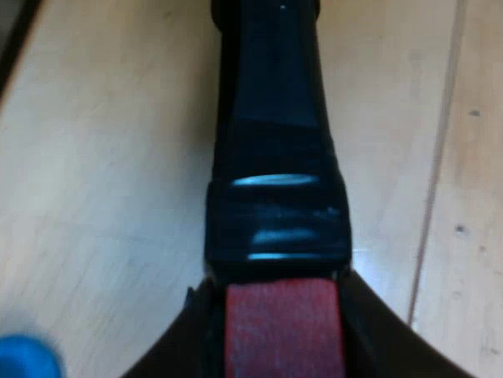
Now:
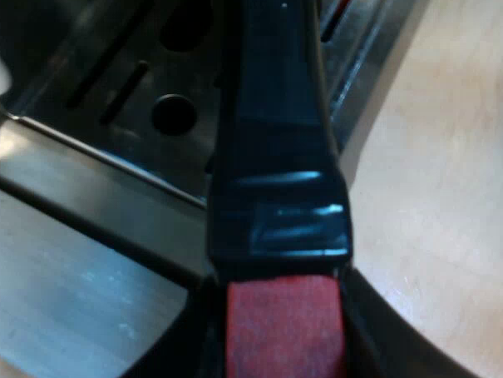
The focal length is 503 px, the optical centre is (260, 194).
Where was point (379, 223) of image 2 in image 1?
[10, 205]
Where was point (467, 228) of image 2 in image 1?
[88, 192]
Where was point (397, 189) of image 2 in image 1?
[28, 170]
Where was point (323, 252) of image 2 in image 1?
moved
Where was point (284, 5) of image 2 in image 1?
moved
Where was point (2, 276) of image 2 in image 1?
out of view
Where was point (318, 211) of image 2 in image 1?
moved
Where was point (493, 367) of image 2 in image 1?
[102, 308]
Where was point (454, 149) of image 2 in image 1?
[81, 121]
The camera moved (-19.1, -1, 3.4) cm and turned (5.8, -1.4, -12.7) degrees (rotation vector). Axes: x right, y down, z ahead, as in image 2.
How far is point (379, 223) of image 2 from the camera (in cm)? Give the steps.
Same point in image 1: (10, 205)
Lens distortion: small
With the camera's turn undone = (10, 205) rotated by (-5.8, 1.4, 12.7) degrees = (23, 202)
Shift in x = 23 − 379 = -356 px
Pixels from centre = 23 − 260 = -237 px
Depth = (focal length × move right − pixels from centre × move ahead) / shift = (503 × (-19.1) − (-237) × 3.4) / (-356) = (-9607.3 − (-805.8)) / (-356) = -8801.5 / (-356) = 24.7 cm
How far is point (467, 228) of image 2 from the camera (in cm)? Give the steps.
Same point in image 1: (88, 192)
Lens distortion: small
With the camera's turn undone = (88, 192) rotated by (-5.8, 1.4, 12.7) degrees = (100, 206)
Shift in x = 100 − 467 = -367 px
Pixels from centre = 100 − 260 = -160 px
Depth = (focal length × move right − pixels from centre × move ahead) / shift = (503 × (-19.1) − (-160) × 3.4) / (-367) = (-9607.3 − (-544)) / (-367) = -9063.3 / (-367) = 24.7 cm
